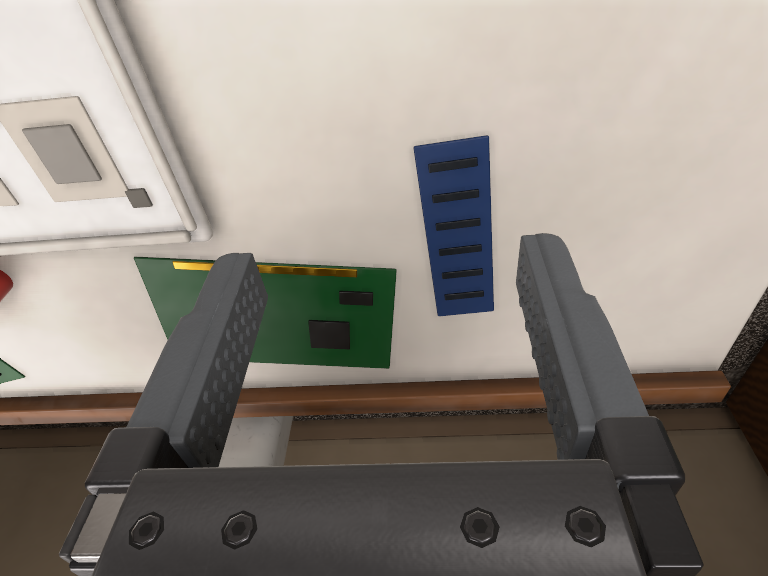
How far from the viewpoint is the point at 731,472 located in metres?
1.729

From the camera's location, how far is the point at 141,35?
339mm

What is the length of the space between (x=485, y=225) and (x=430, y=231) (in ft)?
0.163

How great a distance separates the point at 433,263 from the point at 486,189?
0.092 metres

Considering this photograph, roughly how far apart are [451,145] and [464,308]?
18.7cm

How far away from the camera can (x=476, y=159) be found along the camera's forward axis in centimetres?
39.0

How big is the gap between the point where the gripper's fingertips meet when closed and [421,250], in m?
0.336

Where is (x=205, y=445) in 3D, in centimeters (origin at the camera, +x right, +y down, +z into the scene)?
(-3.5, 3.1, 9.4)

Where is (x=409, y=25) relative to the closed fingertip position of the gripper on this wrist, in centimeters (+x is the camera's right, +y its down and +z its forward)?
(1.7, -17.3, 19.9)

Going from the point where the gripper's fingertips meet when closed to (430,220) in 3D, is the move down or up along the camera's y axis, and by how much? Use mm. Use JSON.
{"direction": "up", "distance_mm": 55}

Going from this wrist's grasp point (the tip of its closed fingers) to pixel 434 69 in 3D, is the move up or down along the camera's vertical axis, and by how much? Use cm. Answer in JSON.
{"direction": "up", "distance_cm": 15.2}

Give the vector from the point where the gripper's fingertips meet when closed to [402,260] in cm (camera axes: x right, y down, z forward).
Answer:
(1.7, -2.1, 34.2)

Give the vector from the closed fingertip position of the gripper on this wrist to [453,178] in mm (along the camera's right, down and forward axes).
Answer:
(58, -86, 275)

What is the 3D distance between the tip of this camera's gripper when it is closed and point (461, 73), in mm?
271

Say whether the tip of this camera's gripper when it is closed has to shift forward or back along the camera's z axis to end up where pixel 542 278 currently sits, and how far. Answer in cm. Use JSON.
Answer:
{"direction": "back", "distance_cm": 2.2}

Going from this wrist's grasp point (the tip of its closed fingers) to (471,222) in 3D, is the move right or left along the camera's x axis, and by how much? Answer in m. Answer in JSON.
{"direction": "right", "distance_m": 0.077}

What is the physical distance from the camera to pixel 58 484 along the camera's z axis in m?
1.972

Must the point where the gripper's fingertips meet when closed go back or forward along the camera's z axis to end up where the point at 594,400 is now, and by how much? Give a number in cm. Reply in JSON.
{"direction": "back", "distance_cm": 4.6}

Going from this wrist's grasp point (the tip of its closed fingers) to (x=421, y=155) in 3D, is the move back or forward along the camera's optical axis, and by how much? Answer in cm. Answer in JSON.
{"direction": "forward", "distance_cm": 26.1}

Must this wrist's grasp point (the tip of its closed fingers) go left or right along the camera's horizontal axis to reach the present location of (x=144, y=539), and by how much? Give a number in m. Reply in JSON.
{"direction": "left", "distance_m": 0.032}
